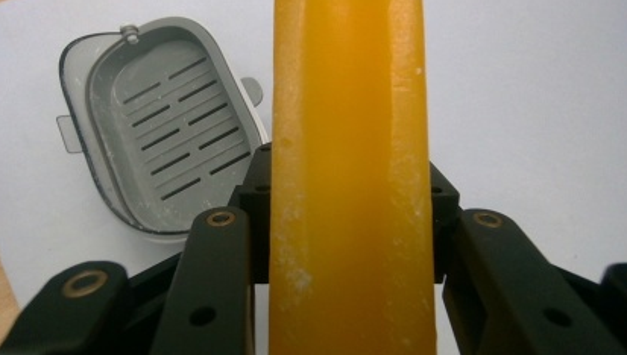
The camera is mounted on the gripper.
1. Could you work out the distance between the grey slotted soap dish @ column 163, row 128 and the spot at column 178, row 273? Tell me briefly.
Just about 15.2 cm.
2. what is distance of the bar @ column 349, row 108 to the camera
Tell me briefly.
Roughly 7.2 cm.
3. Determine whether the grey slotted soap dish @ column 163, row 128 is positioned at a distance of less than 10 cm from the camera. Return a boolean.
False
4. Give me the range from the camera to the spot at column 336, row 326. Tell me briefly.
Somewhere near 6.8 cm.
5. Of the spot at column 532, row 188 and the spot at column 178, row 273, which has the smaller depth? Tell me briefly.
The spot at column 178, row 273 is the nearer one.
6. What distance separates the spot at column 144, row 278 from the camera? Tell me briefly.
Its depth is about 7.1 cm.
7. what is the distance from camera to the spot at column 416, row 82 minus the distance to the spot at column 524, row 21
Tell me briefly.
Roughly -20.6 cm.
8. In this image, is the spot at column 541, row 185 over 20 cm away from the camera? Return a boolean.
True
